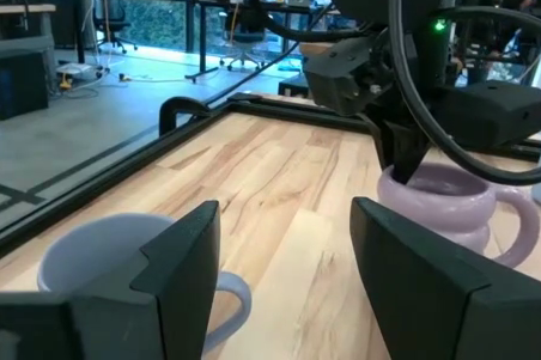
sideways offset the lilac mug vs gripper
A: right 0.120 meters B: left 0.120 meters
A: right 0.120 meters
Would the hand remain short of the lilac mug following a 0.3 meters forward move along its axis?
A: Yes B: No
B: No
